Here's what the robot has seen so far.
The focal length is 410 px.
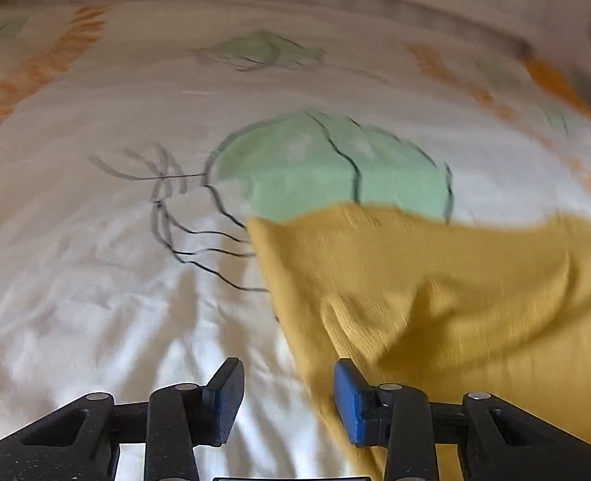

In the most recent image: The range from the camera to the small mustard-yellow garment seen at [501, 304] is 232 millimeters.
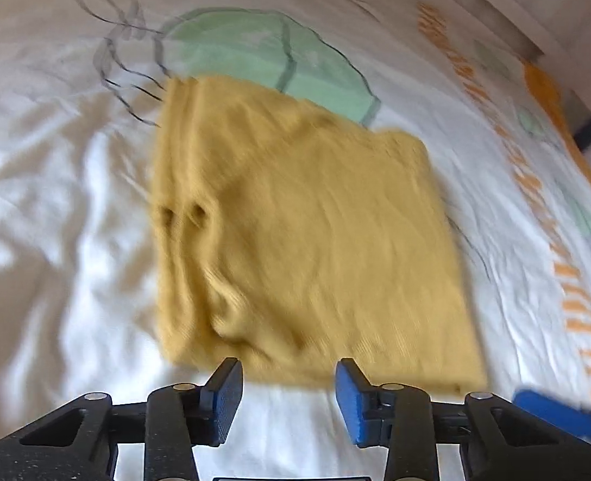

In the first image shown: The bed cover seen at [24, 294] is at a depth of 191 millimeters.
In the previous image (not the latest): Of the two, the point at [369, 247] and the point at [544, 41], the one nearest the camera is the point at [369, 247].
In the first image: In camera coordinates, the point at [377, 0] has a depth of 975 millimeters.
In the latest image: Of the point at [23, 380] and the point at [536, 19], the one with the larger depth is the point at [536, 19].
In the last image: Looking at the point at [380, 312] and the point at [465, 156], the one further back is the point at [465, 156].
